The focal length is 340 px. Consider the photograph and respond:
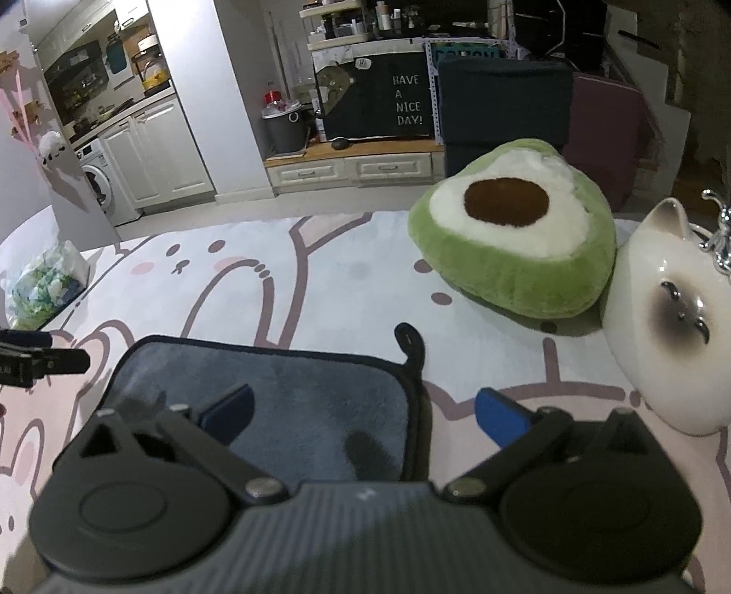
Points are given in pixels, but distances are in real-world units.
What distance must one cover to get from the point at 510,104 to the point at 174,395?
0.958 metres

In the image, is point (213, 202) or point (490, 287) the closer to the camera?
point (490, 287)

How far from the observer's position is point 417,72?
1.478 meters

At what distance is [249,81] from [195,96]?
33.9 cm

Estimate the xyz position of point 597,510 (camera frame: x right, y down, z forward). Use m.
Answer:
(0.041, 0.037, 0.041)

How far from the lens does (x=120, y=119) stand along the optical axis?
1.716 meters

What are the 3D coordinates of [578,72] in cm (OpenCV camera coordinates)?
(100.5, -108.0, 112.2)

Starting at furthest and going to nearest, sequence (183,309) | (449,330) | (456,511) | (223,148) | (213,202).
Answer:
1. (213,202)
2. (223,148)
3. (183,309)
4. (449,330)
5. (456,511)

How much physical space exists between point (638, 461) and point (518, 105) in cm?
96.3

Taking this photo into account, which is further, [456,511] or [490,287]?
[490,287]

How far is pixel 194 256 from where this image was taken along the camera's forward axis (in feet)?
1.329

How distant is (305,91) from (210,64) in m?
0.681

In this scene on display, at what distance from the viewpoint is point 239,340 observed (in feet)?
0.964

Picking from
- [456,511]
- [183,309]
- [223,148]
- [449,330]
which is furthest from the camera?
[223,148]

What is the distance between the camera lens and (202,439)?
7.0 centimetres

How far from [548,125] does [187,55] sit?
1873mm

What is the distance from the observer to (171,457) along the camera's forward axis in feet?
0.241

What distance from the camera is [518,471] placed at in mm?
59

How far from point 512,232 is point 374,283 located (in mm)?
139

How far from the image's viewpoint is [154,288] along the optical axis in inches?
14.88

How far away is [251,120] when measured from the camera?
5.719 feet

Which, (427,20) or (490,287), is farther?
(427,20)

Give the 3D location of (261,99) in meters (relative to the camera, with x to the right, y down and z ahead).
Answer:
(-0.635, -1.220, 1.790)
